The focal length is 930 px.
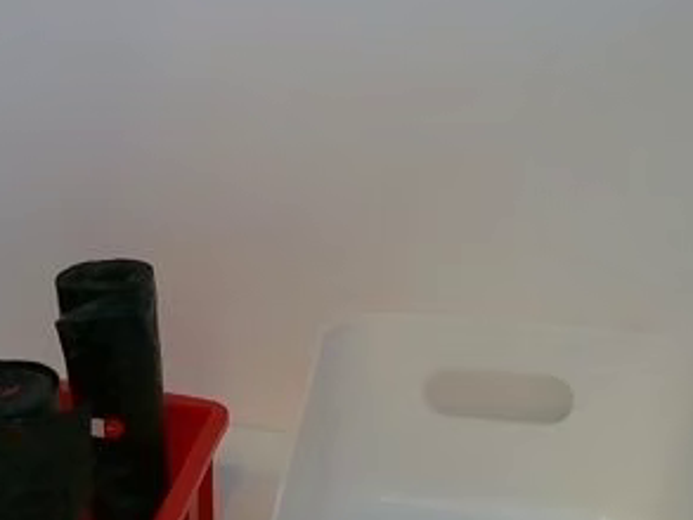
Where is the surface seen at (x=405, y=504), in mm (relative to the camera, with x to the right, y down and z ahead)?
(33, 140, 539)

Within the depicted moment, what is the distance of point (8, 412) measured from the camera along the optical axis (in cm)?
31.0

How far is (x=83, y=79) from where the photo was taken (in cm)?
55.3

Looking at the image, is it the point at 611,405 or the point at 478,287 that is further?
the point at 478,287

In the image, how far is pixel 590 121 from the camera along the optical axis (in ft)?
1.714

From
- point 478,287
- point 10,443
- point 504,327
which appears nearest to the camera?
point 10,443

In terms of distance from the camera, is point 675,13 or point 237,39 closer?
point 675,13

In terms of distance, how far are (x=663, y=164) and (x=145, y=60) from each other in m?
0.294

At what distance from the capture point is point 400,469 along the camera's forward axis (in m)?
0.542

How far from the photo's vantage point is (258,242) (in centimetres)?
57.6

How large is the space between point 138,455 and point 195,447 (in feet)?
0.106

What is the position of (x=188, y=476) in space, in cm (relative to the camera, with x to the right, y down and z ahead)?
(-7.7, 10.6, 44.5)

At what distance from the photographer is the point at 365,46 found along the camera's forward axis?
525 millimetres

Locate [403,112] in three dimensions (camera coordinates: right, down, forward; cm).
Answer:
(3.0, -8.2, 53.4)

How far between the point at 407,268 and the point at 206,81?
162 mm

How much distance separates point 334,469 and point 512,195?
18.3 cm

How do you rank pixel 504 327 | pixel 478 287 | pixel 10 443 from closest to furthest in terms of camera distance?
pixel 10 443, pixel 504 327, pixel 478 287

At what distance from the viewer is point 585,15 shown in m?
0.503

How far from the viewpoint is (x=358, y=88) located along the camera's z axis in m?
0.533

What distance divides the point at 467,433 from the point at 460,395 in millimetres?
23

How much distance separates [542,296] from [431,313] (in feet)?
0.211

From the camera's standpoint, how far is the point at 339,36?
525 millimetres

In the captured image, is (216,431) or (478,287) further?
(478,287)
